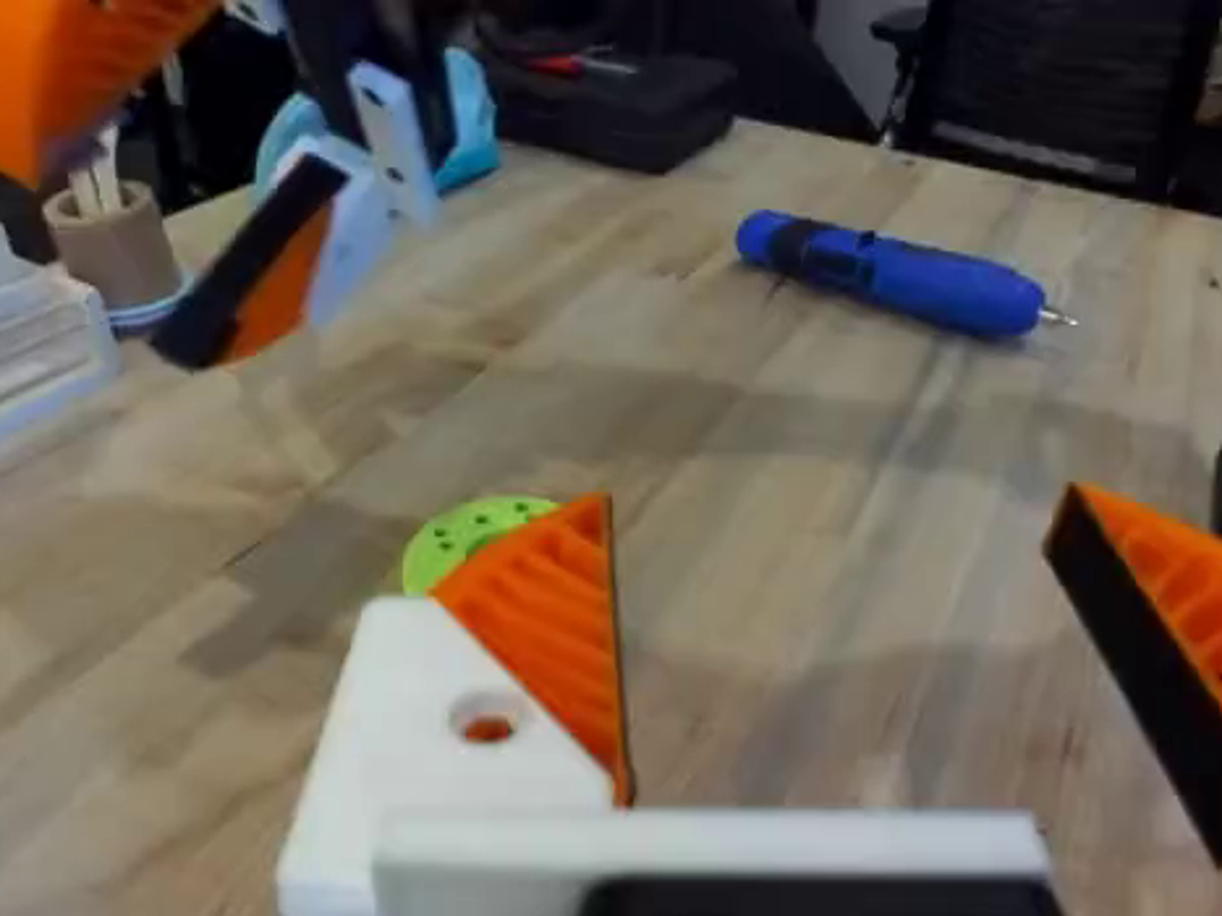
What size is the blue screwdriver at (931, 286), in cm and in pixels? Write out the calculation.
Actual size ≈ 22.8 cm
Endpoints: (737, 241), (1074, 319)
Size in pixels = √((1074 - 737)² + (319 - 241)²) = 346 px
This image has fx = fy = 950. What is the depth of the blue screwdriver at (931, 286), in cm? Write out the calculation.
Depth = focal length × actual size / size in pixels = 950 × 22.8 / 346 = 62.6 cm
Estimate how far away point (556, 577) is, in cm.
14.2
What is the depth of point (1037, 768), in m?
0.349
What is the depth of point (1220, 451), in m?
0.499
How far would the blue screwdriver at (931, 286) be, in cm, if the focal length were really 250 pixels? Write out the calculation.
Depth = focal length × actual size / size in pixels = 250 × 22.8 / 346 = 16.5 cm
